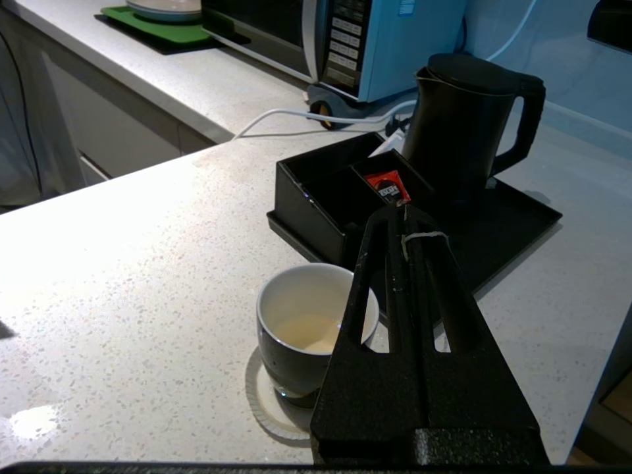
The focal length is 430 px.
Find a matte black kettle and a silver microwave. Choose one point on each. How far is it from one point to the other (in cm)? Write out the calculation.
Matte black kettle: pixel (470, 89), depth ≈ 48.0 cm
Silver microwave: pixel (353, 45), depth ≈ 73.4 cm
Gap in the image plane ≈ 21.9 cm
Depth gap = 73.4 - 48.0 = 25.4 cm
Straight-line distance = sqrt(gap in the image plane^2 + depth gap^2) = sqrt(21.9^2 + 25.4^2) = 33.5 cm
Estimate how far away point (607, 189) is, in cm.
73.4
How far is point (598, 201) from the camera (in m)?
0.698
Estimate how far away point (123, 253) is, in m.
0.464
